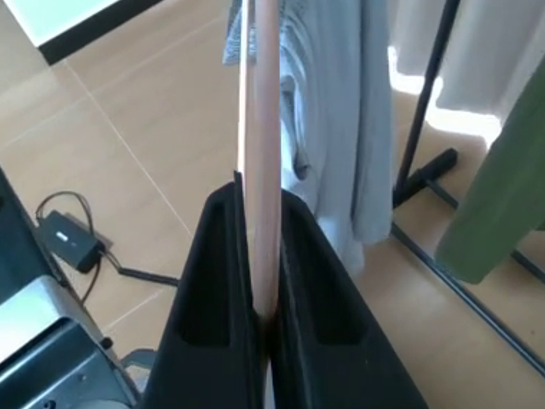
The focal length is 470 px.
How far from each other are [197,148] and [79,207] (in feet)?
1.316

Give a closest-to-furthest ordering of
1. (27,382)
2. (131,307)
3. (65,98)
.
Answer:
1. (27,382)
2. (131,307)
3. (65,98)

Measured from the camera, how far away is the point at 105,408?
351mm

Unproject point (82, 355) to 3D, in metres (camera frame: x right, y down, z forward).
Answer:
(-0.163, 0.130, 0.380)

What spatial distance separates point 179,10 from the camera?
5.668 ft

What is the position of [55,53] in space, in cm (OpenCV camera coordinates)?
(-83.8, -58.3, 173.5)

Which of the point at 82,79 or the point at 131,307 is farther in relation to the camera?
the point at 82,79

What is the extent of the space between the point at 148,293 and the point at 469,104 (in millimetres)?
893

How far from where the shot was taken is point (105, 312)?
1169 mm

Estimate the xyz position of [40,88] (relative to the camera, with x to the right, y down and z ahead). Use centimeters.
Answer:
(-86.2, -43.4, 166.5)

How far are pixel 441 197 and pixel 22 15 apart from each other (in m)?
1.573

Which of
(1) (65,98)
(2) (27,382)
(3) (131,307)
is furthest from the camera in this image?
(1) (65,98)

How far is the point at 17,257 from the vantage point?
1.332 ft

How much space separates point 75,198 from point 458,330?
3.621 ft

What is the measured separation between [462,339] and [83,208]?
106.6 centimetres

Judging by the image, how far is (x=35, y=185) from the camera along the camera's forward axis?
1.438 m

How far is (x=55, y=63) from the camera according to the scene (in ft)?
5.625

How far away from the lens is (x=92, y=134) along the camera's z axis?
1.510 metres

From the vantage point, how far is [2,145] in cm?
155.1

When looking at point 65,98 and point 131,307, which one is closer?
point 131,307

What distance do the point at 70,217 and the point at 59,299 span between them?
1054 millimetres

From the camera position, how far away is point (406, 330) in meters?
1.071

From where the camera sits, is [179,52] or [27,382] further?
[179,52]
